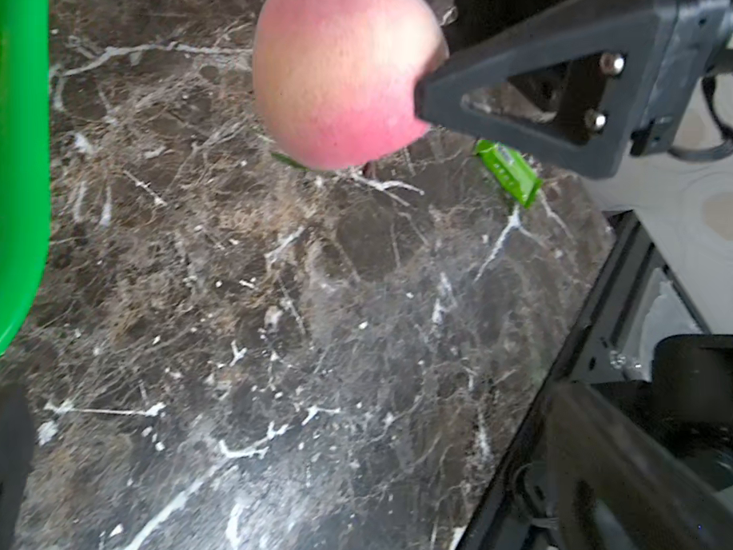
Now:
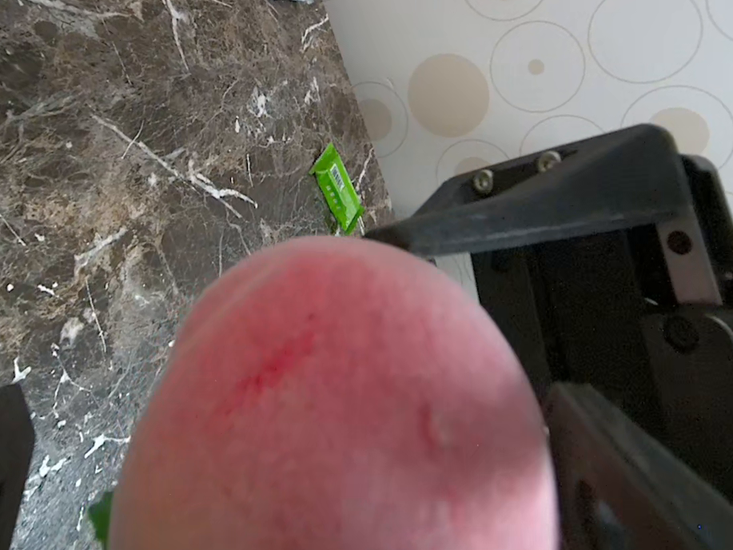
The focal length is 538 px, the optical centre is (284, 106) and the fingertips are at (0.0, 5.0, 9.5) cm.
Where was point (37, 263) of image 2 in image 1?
[236, 263]
